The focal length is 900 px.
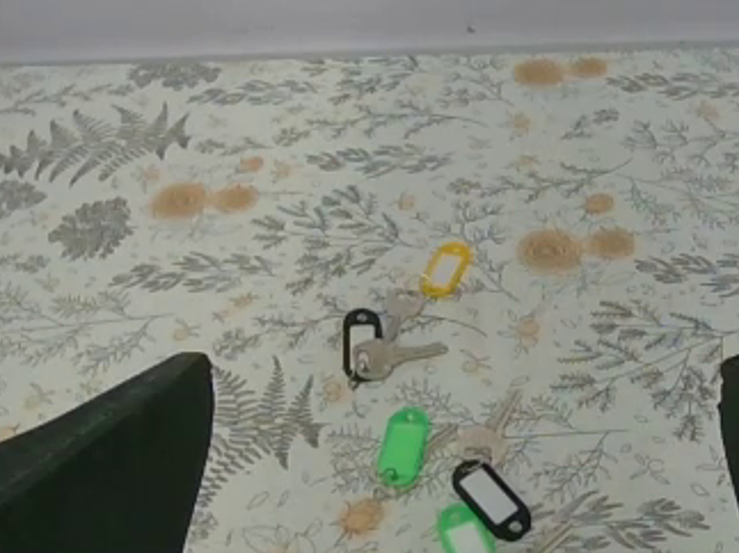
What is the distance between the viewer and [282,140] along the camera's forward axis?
675 millimetres

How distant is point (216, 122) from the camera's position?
701 millimetres

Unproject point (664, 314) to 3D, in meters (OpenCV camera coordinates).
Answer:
(0.172, 0.022, 0.506)

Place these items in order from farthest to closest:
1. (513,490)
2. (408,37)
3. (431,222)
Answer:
(408,37)
(431,222)
(513,490)

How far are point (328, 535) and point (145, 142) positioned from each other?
37.2 centimetres

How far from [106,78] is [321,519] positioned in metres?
0.470

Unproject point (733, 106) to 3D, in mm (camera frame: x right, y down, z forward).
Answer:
(268, -126, 633)

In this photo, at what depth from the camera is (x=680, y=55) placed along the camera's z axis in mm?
685

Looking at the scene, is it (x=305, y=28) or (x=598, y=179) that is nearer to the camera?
(x=598, y=179)

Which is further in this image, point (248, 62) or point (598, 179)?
point (248, 62)

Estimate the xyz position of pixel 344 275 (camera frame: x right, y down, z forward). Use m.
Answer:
(-0.015, -0.001, 0.565)

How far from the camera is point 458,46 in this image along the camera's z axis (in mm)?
741

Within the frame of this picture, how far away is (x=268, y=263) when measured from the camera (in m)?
0.581

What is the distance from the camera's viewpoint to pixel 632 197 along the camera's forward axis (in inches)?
22.77

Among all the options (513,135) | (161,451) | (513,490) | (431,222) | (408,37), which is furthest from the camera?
(408,37)

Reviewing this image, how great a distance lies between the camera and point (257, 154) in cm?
66.5

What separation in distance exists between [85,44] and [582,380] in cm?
55.0

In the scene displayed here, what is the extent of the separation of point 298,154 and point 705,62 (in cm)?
32.3

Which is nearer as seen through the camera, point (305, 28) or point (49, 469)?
point (49, 469)

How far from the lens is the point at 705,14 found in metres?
0.705

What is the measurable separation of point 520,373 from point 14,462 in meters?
0.411

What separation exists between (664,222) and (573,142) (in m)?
0.102

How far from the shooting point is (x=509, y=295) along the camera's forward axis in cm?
53.3
